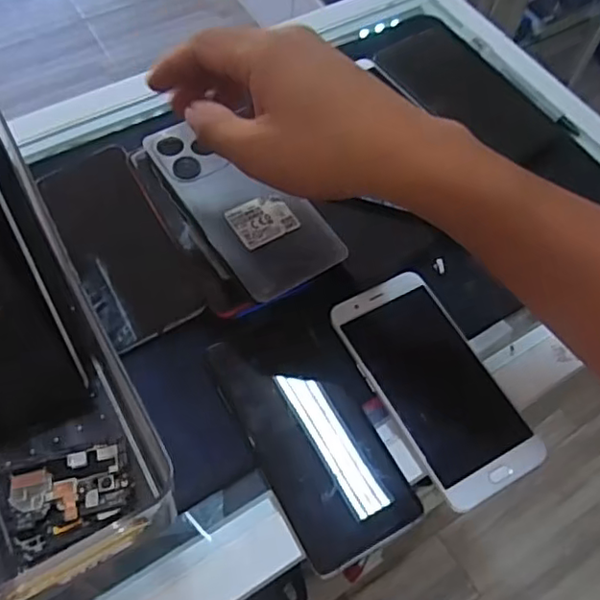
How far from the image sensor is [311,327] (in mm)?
409

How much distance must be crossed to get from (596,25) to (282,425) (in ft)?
4.57

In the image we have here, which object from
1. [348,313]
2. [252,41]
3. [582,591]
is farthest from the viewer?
[582,591]

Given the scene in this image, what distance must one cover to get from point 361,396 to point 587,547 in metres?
1.21

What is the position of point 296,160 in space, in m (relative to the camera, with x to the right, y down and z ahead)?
(-0.002, -0.069, 0.301)

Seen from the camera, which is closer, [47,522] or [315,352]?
[47,522]

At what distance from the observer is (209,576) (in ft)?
1.12

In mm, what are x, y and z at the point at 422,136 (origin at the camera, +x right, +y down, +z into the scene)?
(59, -79, 293)

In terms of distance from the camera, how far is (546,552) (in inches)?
52.86

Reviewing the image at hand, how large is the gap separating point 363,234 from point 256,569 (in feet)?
0.79

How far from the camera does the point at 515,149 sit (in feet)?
1.64

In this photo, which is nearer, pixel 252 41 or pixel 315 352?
pixel 252 41

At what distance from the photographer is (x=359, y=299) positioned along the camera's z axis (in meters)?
0.42

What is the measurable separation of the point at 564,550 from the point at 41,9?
220.5cm

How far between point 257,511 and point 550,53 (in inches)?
57.47

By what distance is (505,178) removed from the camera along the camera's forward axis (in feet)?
0.98

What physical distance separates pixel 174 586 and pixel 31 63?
81.79 inches

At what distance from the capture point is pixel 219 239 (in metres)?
0.40

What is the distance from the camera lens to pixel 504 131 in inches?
19.92

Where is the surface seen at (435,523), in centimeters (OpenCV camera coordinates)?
(29.9, 49.5, 134.6)

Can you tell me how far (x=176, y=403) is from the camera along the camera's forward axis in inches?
15.31

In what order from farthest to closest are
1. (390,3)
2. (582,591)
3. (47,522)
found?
(582,591) > (390,3) > (47,522)
